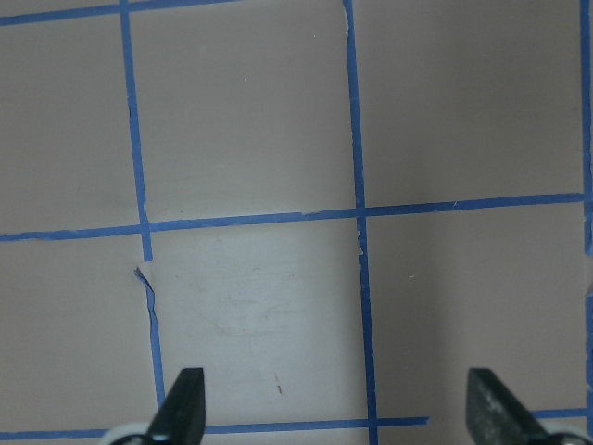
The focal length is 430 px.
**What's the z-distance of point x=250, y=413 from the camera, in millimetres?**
499 millimetres.

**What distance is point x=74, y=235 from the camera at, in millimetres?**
493 millimetres.

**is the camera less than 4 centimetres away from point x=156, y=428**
No.

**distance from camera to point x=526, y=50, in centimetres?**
45 centimetres.

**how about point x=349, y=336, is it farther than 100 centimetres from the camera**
No.

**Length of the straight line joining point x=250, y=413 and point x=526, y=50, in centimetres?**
50 centimetres.

